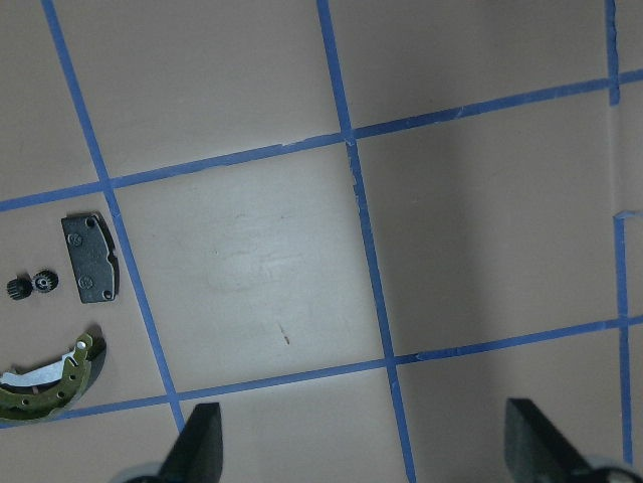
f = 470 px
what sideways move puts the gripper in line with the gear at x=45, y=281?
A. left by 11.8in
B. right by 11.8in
A
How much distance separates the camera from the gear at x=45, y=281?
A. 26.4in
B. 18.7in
B
